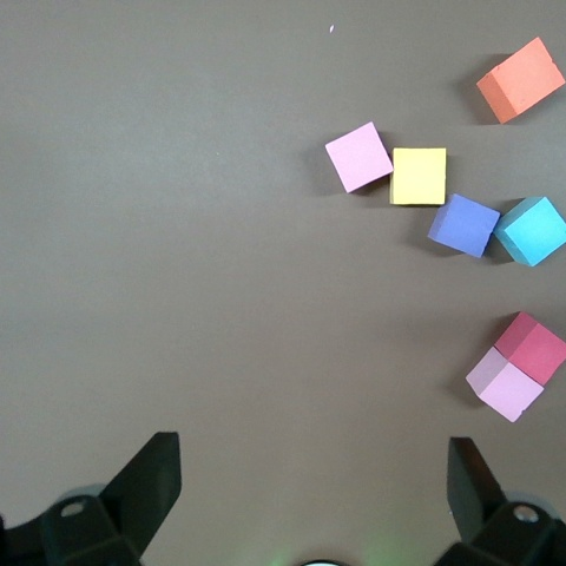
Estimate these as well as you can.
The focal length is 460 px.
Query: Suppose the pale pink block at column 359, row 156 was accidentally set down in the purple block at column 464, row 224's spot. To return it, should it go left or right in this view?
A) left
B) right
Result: A
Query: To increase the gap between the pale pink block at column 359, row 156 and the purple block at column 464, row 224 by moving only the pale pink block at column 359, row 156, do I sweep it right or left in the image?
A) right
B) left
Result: B
